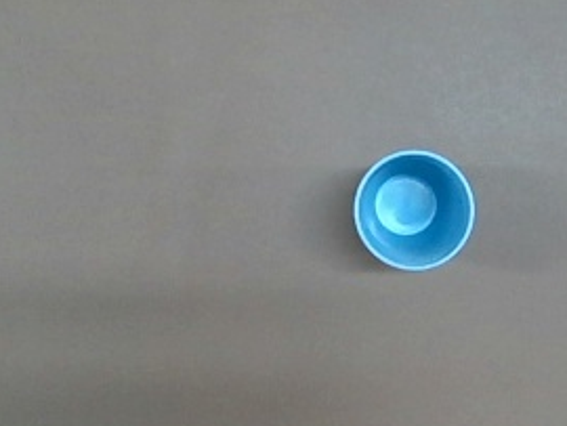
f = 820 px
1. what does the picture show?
A blue cup seen from above, sitting on a plain grey surface right of centre.
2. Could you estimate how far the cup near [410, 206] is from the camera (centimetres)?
~61.2 cm.
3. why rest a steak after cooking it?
Resting lets the juices settle so less runs out when you cut it.
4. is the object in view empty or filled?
empty
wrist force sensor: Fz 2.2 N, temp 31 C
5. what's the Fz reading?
Fz reads 2.2 N.
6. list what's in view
blue cup, grey surface
